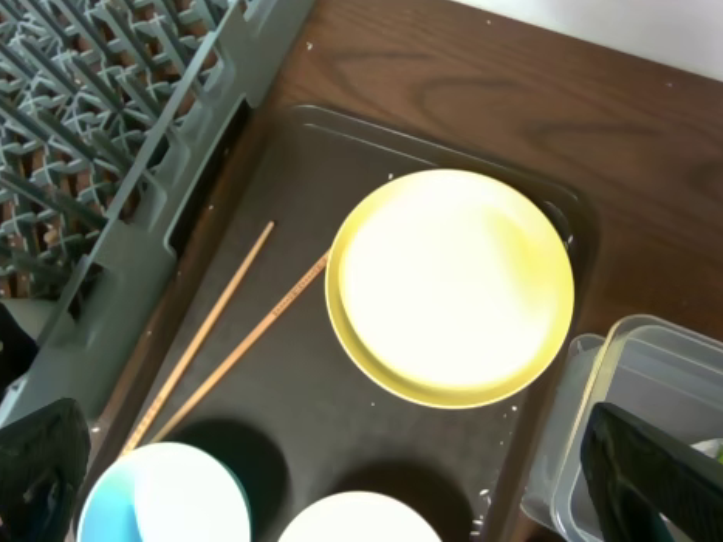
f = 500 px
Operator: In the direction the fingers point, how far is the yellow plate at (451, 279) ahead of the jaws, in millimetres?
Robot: 286 millimetres
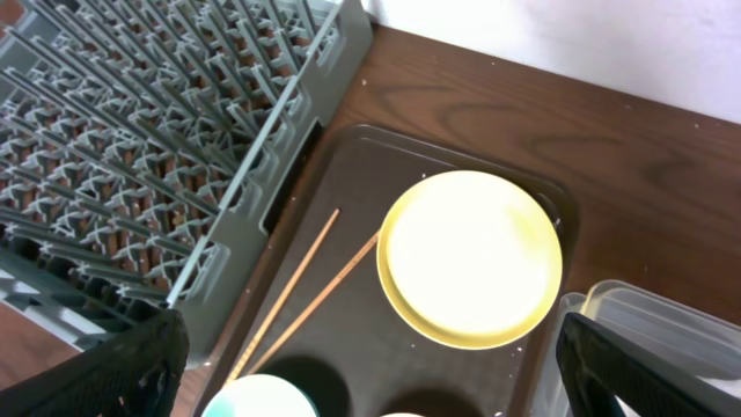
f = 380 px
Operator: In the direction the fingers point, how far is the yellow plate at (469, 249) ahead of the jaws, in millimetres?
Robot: 278 millimetres
